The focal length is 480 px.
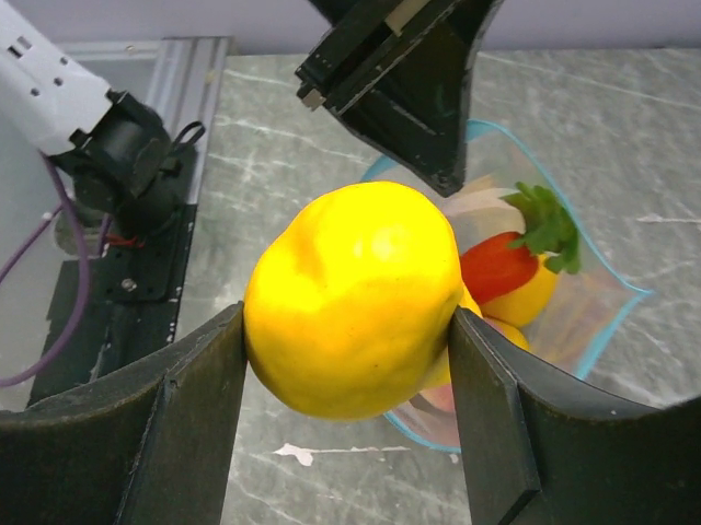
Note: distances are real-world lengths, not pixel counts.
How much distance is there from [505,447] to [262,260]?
84 mm

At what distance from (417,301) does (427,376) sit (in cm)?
2.7

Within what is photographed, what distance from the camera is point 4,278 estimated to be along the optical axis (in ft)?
1.620

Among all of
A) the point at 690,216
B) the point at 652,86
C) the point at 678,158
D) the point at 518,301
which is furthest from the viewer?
the point at 652,86

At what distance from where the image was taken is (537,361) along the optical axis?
9.7 cm

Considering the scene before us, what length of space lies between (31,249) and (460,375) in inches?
20.80

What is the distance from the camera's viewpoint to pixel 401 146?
23.4cm

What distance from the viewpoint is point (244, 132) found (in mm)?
581

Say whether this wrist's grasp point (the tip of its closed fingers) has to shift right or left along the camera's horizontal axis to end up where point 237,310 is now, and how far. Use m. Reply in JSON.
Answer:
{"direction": "left", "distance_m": 0.034}

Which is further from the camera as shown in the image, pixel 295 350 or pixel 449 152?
pixel 449 152

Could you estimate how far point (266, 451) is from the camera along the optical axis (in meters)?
0.407

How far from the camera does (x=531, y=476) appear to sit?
0.242 feet

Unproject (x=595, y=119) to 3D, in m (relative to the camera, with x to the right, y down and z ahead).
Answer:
(0.303, -0.177, 0.571)

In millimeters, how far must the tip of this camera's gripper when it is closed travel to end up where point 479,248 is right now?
206

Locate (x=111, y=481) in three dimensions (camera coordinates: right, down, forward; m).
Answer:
(-0.035, 0.032, 0.070)

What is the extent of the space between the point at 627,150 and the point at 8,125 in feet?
2.467

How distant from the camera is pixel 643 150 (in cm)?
54.5

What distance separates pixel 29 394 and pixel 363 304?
0.444 m

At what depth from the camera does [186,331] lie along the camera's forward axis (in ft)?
1.516

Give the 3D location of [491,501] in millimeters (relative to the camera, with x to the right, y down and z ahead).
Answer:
(30, 51, 99)

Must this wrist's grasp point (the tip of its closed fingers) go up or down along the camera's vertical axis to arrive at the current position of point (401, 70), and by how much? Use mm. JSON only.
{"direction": "up", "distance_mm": 102}

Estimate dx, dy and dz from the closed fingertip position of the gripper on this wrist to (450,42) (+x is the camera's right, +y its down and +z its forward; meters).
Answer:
(0.039, -0.106, 0.038)

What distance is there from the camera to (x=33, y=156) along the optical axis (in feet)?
1.874

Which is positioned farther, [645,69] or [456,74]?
[645,69]

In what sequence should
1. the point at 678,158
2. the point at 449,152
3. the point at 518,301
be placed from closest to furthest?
the point at 449,152 < the point at 518,301 < the point at 678,158

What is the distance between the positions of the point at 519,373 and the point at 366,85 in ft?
0.488

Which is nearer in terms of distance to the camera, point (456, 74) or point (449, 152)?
point (456, 74)
